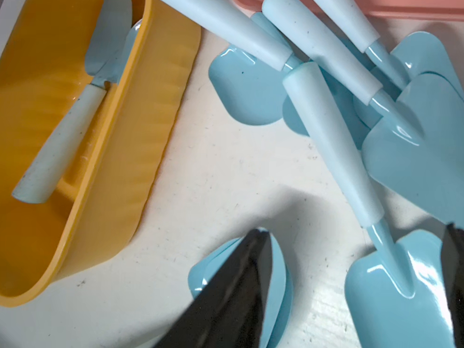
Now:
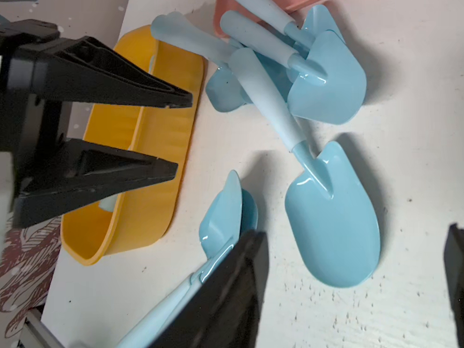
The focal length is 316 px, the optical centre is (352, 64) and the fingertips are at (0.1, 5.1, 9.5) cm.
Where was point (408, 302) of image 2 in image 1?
out of view
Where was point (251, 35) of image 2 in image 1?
[315, 40]
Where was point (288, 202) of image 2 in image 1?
[348, 290]
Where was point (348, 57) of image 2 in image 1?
out of view
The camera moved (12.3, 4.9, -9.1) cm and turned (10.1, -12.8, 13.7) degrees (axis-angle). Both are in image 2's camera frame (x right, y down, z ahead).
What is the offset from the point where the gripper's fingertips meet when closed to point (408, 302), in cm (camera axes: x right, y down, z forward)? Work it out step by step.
Match in image 1: out of view, so can't triangulate
Estimated depth ≈ 19.2 cm
Right of the camera ≈ 3.4 cm
Down from the camera ≈ 13.6 cm
Offset = (right, down, depth) - fingertips = (3.4, 13.6, 19.2) - (0.1, 5.1, 9.5) = (3.3, 8.5, 9.7) cm
Would closing now pinch that exact spot? no
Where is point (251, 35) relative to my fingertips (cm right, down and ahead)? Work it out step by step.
Match in image 1: (315, 40)
Lens distortion: small
Corrected for the turn = (315, 40) rotated by (-10.1, 12.8, -13.7) degrees = (387, 97)
Disparity in x = 387 - 251 = 136 px
Pixels from centre = 387 - 352 = 35 px
Depth = (focal length * move right - pixels from centre * move ahead) / disparity = (316 * 12.3 - 35 * (-9.1)) / 136 = (3886.8 - (-318.5)) / 136 = 4205.3 / 136 = 30.9 cm
Right of the camera ≈ -9.9 cm
Down from the camera ≈ -2.6 cm
Offset = (right, down, depth) - fingertips = (-9.9, -2.6, 30.9) - (0.1, 5.1, 9.5) = (-10.0, -7.7, 21.4) cm
Would closing now pinch that exact spot? no
